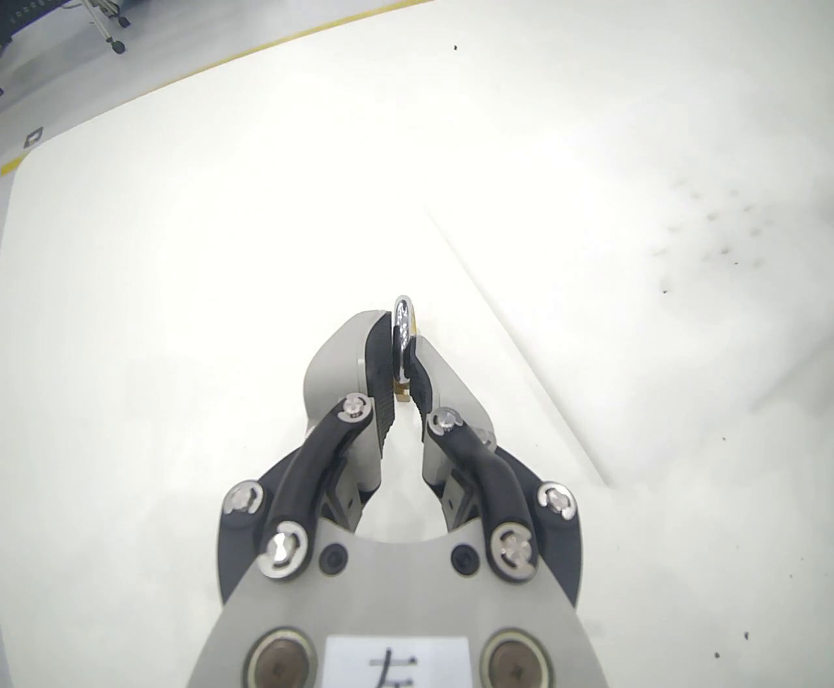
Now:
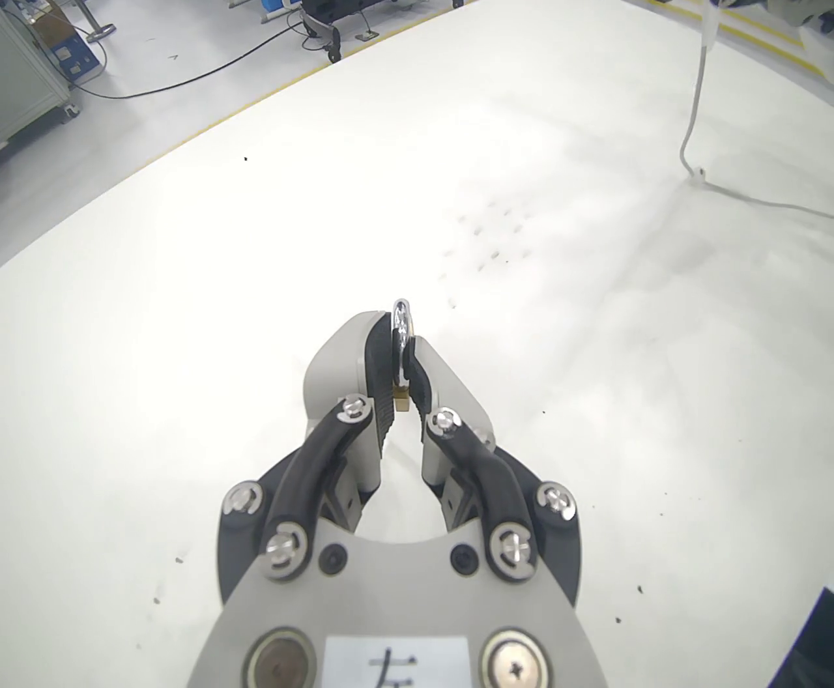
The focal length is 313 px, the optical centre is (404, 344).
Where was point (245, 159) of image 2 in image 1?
[455, 47]
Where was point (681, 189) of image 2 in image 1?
out of view
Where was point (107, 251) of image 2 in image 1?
[287, 104]
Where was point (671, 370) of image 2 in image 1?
out of view
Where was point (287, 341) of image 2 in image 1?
[468, 262]
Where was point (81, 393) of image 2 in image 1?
[238, 242]
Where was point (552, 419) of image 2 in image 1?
[732, 449]
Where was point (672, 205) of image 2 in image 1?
out of view
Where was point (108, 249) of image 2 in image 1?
[288, 101]
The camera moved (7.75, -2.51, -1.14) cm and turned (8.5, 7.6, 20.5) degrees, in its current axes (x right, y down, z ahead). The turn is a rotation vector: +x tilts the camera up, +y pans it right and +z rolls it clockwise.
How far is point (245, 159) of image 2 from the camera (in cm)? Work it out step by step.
Same point in image 1: (455, 47)
Lens distortion: too large to triangulate
Depth ≈ 28.7 cm
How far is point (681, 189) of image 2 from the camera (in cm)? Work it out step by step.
Same point in image 1: out of view, so can't triangulate
Depth ≈ 23.5 cm
